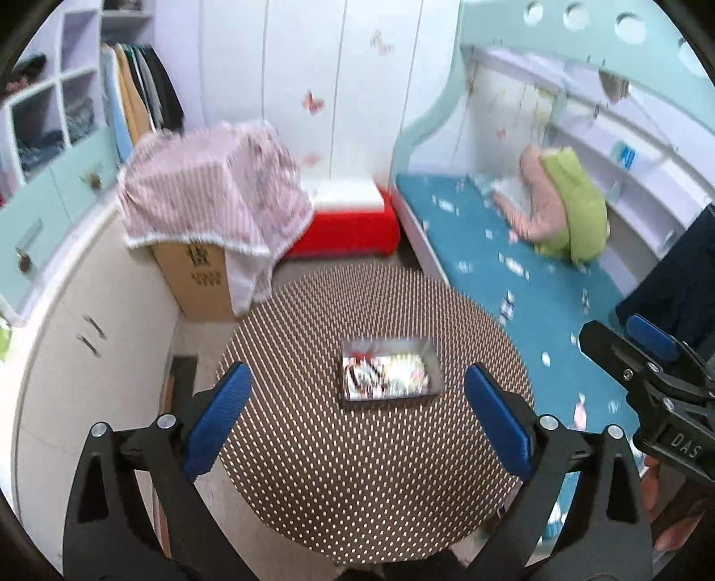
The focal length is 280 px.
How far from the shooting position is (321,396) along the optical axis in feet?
1.243

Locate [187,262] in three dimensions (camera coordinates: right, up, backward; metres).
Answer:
(-0.715, 0.114, -0.980)

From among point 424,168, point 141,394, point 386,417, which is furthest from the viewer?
point 424,168

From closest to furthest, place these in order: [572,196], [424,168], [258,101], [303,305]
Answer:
[303,305], [572,196], [258,101], [424,168]

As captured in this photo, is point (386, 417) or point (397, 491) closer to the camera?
point (397, 491)

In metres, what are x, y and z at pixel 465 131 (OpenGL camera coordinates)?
(0.646, 0.960, -1.374)

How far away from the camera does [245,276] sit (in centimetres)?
105.7

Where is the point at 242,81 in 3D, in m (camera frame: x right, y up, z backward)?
(-0.596, 1.070, -1.016)

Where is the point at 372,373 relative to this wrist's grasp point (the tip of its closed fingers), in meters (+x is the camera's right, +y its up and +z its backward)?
(0.021, -0.093, -0.273)

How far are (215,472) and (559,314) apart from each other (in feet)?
4.876

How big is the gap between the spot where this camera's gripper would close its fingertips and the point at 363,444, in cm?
26.9

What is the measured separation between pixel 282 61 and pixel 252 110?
1.017 feet

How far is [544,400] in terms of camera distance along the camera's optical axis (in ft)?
2.088

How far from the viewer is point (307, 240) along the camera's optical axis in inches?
55.31

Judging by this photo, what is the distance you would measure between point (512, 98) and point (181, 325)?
2.340 metres

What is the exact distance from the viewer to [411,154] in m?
1.466

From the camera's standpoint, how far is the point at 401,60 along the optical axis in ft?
3.458

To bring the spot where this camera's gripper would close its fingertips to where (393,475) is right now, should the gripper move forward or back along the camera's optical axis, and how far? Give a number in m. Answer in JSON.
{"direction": "forward", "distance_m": 0.170}

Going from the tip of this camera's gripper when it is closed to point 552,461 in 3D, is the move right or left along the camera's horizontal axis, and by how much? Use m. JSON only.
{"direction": "right", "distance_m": 0.050}

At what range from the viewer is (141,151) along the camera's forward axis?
74.8 centimetres

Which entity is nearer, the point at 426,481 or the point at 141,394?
the point at 426,481

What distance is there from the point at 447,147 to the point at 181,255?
1543mm

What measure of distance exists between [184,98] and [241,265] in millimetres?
987

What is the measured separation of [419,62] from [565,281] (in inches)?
52.87

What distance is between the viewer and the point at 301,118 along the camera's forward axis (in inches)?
49.03

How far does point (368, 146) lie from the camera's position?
1420 millimetres

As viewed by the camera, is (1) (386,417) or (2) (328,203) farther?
(2) (328,203)
